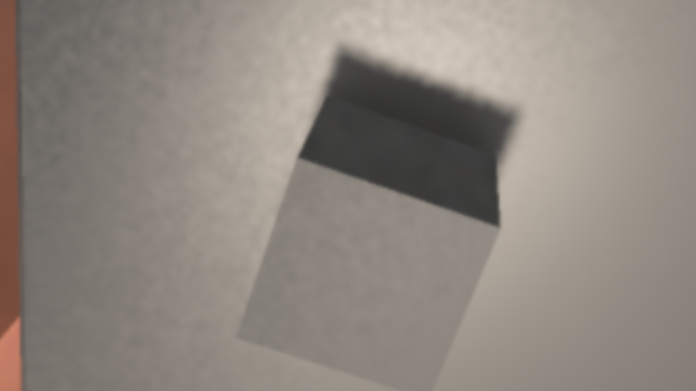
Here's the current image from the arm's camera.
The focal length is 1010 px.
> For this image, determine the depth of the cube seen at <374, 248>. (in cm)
Roughly 20.2 centimetres from the viewpoint.
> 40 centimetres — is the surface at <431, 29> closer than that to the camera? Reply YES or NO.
YES.
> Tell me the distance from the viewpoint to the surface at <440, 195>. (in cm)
20.3 centimetres from the camera.
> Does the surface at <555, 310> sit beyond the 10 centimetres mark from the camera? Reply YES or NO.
YES.
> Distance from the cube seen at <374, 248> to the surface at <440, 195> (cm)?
Approximately 1.7 centimetres.
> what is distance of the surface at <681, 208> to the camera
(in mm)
That's 236 millimetres.
